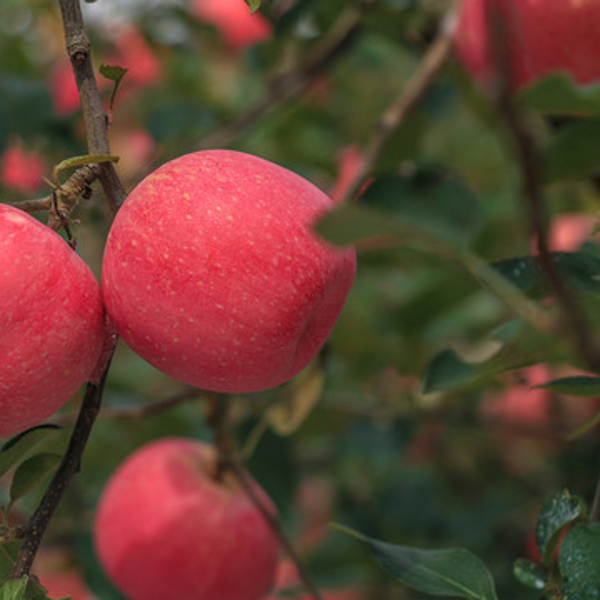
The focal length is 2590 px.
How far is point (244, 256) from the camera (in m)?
0.764
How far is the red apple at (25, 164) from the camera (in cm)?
147.0
